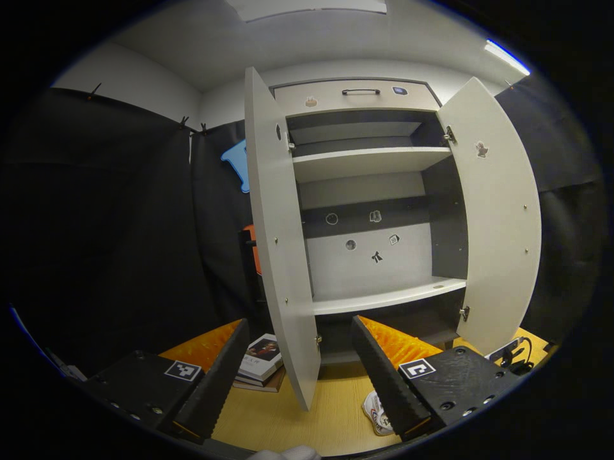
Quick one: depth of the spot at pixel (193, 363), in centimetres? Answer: 7.4
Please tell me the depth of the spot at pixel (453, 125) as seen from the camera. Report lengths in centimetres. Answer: 39.8
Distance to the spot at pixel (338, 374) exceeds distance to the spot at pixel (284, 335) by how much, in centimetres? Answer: 27.2
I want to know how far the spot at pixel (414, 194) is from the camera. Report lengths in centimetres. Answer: 70.4
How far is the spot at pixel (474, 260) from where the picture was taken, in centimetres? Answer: 42.5
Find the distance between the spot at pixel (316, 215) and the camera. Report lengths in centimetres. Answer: 71.5
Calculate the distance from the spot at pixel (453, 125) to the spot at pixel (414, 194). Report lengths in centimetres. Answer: 35.9
